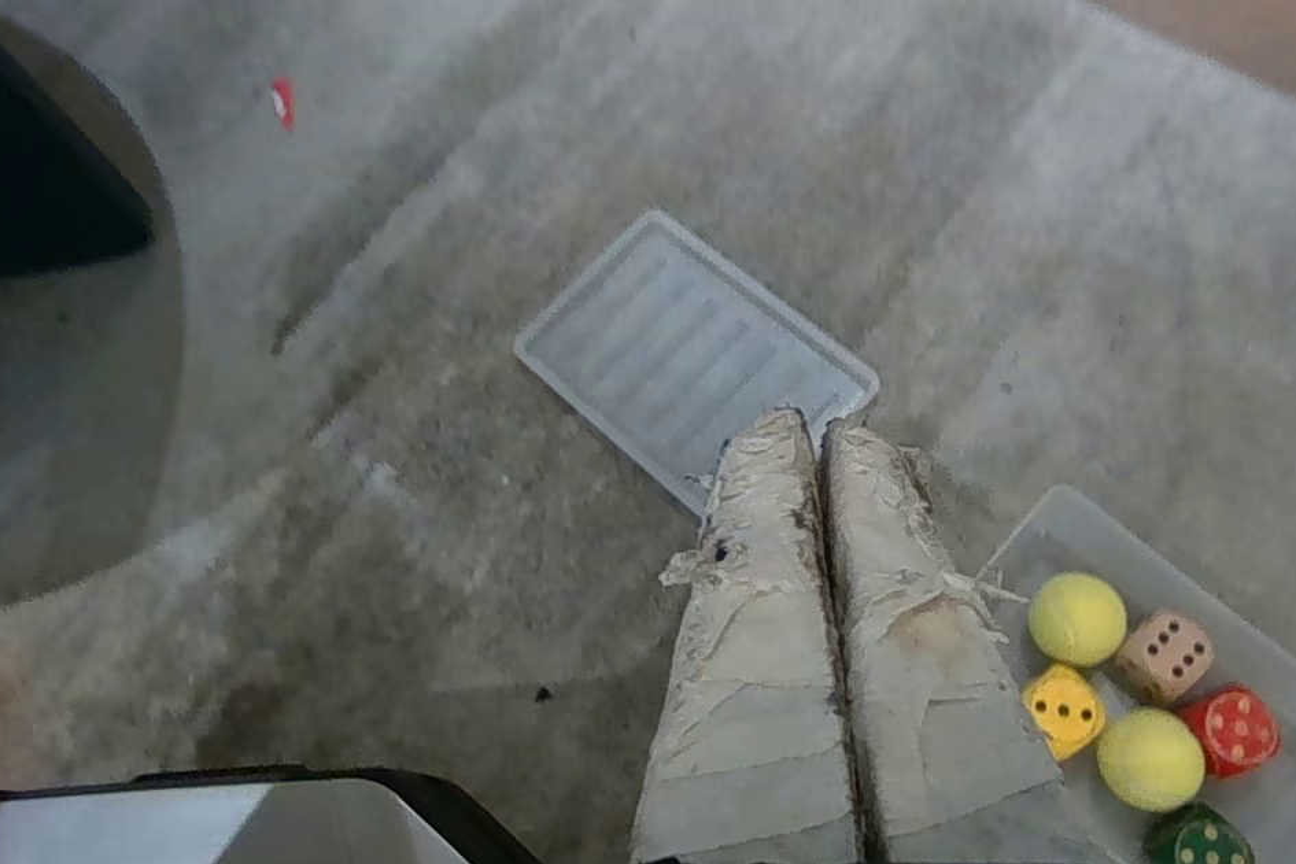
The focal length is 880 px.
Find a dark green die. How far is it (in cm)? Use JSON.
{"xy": [1199, 855], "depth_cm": 54.9}
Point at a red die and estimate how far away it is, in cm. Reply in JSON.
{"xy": [1233, 730], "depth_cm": 56.9}
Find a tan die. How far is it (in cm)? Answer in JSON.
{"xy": [1163, 656], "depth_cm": 58.7}
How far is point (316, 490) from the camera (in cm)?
74.7
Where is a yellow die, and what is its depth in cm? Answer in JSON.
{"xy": [1064, 712], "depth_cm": 58.4}
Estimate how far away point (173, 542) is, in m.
0.747
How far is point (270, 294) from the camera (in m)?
0.810
